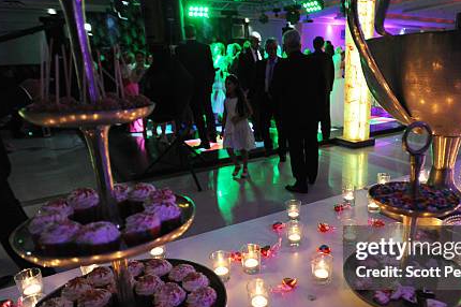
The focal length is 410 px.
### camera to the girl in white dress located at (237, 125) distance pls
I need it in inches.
Roughly 193.9 in.

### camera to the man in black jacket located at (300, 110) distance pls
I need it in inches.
Roughly 166.0 in.

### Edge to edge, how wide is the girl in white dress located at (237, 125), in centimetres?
Roughly 31.2 cm.

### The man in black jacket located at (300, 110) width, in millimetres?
Roughly 422 mm.

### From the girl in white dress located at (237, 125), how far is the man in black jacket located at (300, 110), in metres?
Roughly 1.020 m.

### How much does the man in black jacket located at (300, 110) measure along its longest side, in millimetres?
Roughly 1662 mm.

